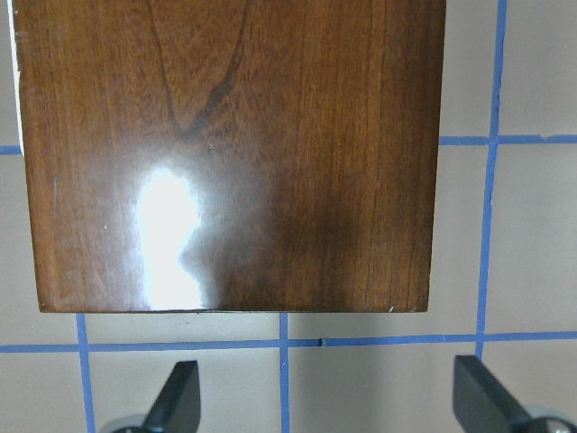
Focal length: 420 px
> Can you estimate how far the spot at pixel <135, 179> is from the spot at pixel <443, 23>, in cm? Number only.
21.2
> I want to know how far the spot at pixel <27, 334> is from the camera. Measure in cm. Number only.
50.0
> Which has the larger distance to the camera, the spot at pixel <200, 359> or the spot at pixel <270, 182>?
spot at pixel <200, 359>
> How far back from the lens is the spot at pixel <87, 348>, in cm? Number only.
50.5
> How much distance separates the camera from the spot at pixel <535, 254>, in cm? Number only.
50.3
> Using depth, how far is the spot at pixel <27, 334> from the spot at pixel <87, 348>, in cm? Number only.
7.3
